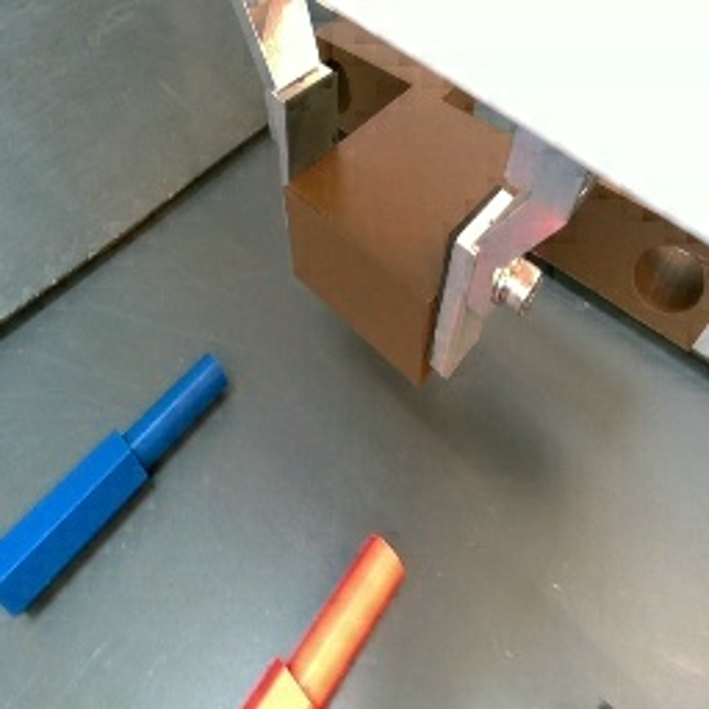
Which of the two, the spot at <67, 519> or the spot at <607, 336>, is further from the camera?
Answer: It would be the spot at <607, 336>.
depth from camera for the spot at <666, 641>
No need to be exact.
Answer: Roughly 154 mm from the viewpoint.
Is the spot at <502, 491> further away from the camera than the spot at <31, 200>? (yes/no)
Answer: no
distance from camera to the spot at <344, 156>? No need to be exact.
Answer: It's roughly 163 mm from the lens.
How far does the camera sit from the spot at <156, 192>? No need to be exact.
Answer: Roughly 262 mm from the viewpoint.
